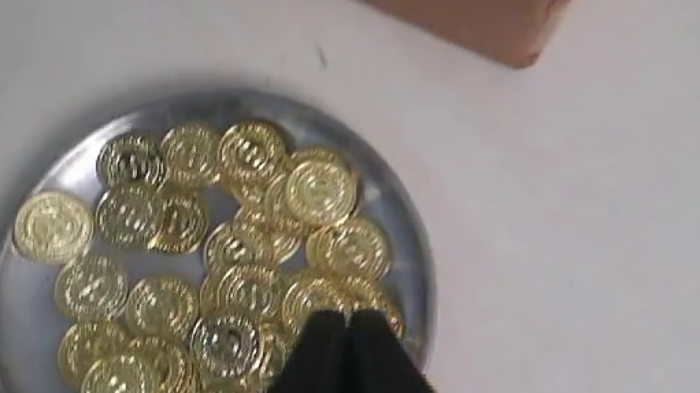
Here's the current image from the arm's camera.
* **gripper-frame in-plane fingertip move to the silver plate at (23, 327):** Left by 14.3 cm, down by 9.9 cm
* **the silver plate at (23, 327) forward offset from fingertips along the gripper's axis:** 16.3 cm
